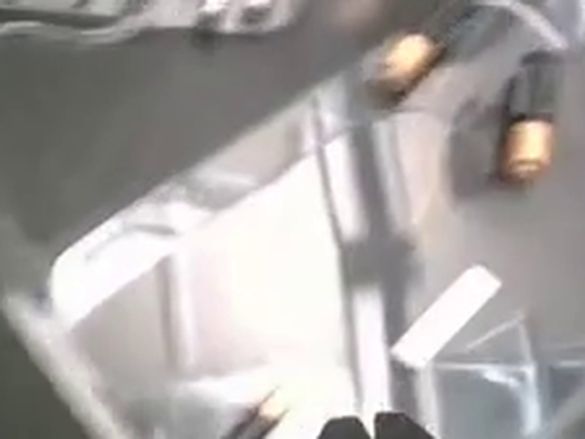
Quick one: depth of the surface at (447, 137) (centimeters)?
33.5 cm, roughly.
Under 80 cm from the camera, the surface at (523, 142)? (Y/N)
Y
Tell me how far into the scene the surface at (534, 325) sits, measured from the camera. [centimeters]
I'd say 30.1 cm.
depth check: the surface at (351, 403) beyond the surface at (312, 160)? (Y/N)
N
